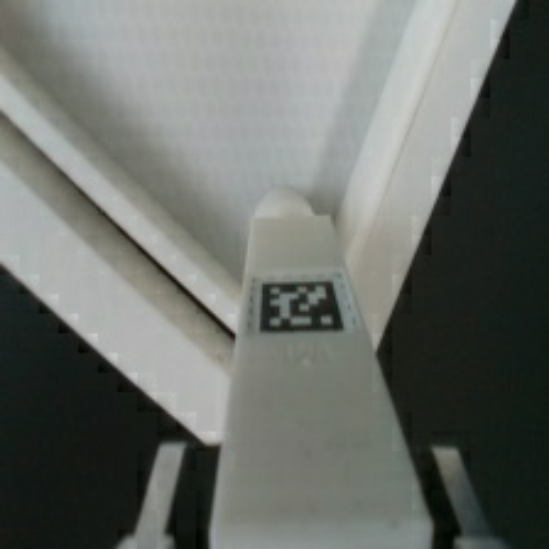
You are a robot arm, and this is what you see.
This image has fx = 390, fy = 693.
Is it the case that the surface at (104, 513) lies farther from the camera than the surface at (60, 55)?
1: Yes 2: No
1
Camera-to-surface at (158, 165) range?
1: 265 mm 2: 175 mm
2
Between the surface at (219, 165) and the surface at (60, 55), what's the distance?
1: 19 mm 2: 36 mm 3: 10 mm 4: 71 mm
4
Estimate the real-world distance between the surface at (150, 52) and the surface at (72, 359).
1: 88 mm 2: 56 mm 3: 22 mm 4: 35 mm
1
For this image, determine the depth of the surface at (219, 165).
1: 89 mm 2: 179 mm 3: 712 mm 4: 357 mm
2
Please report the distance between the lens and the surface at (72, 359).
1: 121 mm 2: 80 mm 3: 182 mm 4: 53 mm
3
